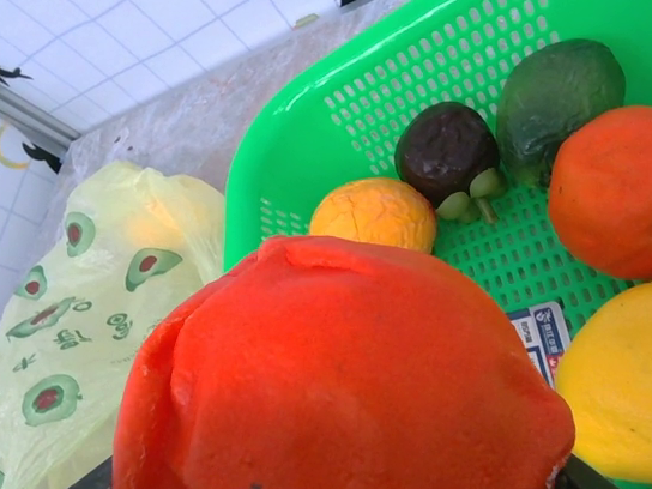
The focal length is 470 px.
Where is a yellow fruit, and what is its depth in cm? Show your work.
Position in the image: (632, 374)
Edges: (632, 289), (632, 481)
Apparent span = 481 - 289 = 192 px
Real span ≈ 7.1 cm
Depth = focal length × real span / apparent span = 470 × 7.1 / 192 = 17.4 cm
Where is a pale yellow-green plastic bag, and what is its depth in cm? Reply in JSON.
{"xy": [155, 263], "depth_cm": 41.2}
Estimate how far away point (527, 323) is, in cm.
24.9
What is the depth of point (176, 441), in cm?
6.6
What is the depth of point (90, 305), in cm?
40.9
